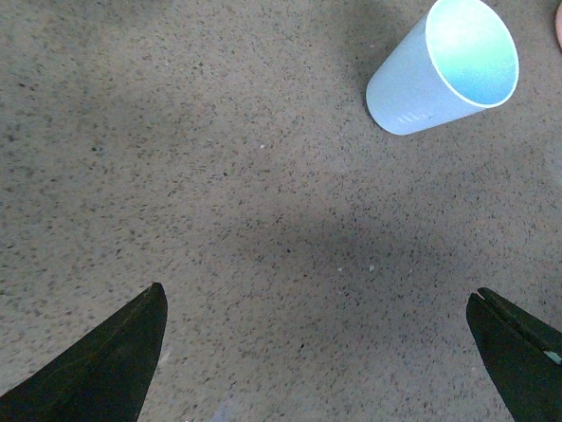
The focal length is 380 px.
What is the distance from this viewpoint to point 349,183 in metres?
0.291

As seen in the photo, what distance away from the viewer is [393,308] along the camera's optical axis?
282mm

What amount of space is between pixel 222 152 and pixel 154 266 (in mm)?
87

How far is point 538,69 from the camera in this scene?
0.400m

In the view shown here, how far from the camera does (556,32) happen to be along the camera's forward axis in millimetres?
415

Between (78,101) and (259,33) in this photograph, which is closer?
(78,101)

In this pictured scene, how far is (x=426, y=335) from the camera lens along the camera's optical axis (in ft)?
0.942

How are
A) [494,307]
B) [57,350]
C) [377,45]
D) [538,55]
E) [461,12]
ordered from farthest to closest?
[538,55]
[377,45]
[461,12]
[57,350]
[494,307]

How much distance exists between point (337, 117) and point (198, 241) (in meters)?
0.146

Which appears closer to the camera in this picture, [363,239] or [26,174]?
[26,174]

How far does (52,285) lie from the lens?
207 mm

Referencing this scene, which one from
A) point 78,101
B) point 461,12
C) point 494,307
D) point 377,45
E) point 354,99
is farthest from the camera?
point 377,45

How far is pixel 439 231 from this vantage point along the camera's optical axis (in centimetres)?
31.2

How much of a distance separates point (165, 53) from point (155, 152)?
0.070 meters

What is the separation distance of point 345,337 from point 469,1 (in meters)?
0.241

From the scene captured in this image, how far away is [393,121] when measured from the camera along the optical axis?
290 mm

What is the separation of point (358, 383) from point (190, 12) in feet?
0.940

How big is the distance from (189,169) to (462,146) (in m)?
0.244

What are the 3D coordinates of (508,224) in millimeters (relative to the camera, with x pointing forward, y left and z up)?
(340, -206, -12)

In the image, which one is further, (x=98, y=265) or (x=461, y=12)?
(x=461, y=12)

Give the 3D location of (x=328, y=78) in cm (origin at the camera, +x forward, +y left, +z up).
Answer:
(30.2, -3.8, 10.5)

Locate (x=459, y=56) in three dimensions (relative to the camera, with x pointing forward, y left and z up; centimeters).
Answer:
(28.3, -13.3, 11.5)

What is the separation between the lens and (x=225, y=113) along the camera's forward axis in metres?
0.264
